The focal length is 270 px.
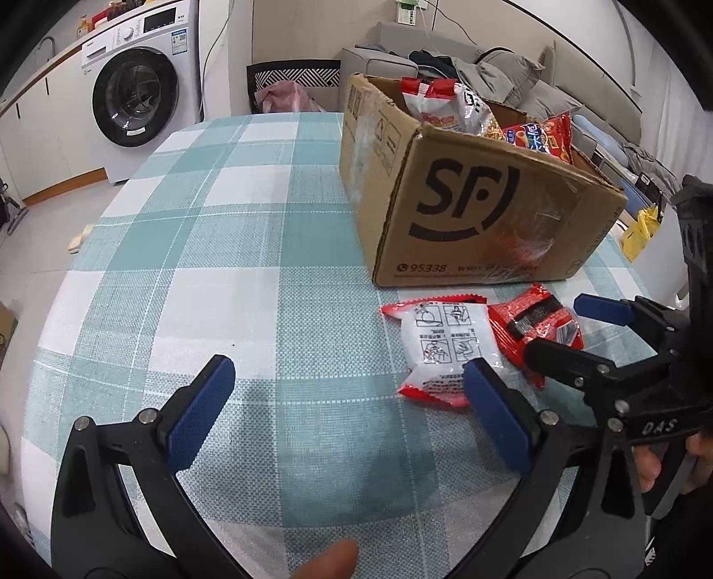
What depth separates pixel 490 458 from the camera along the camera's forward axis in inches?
5.16

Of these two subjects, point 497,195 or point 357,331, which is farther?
point 357,331

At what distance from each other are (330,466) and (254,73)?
2.264 metres

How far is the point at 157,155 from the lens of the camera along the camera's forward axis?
341mm

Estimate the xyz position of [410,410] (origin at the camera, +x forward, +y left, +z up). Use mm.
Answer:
(153, -38, -81)

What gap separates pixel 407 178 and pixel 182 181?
0.299 m

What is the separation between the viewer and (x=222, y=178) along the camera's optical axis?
0.968 feet

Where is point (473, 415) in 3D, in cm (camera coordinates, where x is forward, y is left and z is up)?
(15.2, -8.2, -9.0)

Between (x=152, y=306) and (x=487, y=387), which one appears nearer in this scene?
(x=487, y=387)

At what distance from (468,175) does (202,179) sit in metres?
0.304

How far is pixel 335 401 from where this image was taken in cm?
15.3

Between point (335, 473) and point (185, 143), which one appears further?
point (185, 143)

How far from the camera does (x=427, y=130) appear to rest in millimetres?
112

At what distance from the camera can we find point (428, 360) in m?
0.143

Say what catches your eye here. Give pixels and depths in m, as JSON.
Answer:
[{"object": "checked worktop", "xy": [249, 275], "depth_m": 0.206}]

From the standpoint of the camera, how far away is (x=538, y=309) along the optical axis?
159mm

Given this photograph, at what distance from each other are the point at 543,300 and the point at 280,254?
0.210 m

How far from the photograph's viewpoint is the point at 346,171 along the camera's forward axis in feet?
0.902
